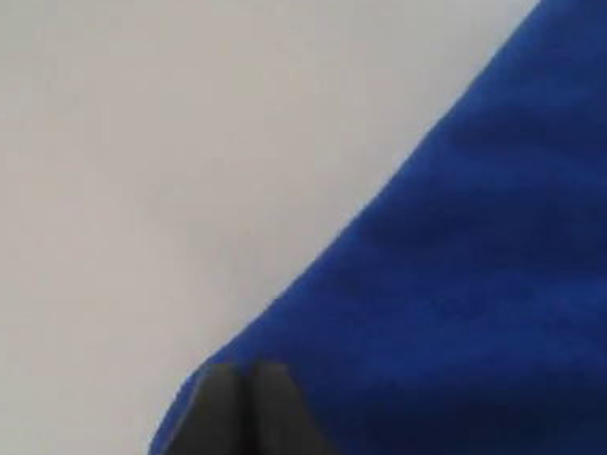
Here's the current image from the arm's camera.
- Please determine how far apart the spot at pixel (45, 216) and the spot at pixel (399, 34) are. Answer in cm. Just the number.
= 14.3
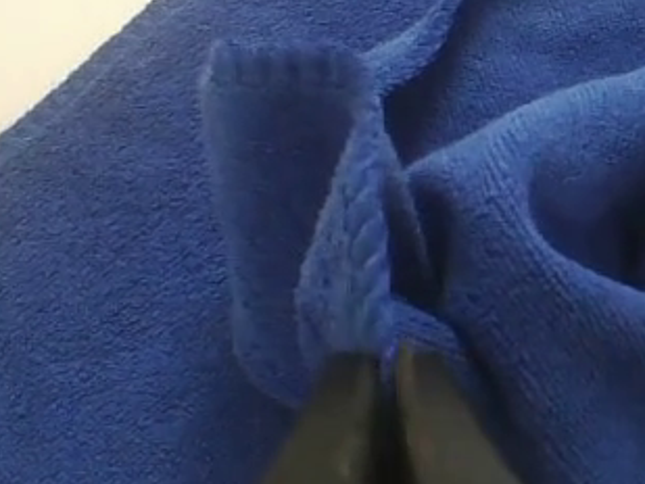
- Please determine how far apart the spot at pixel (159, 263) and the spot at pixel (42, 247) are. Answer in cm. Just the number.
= 2.5
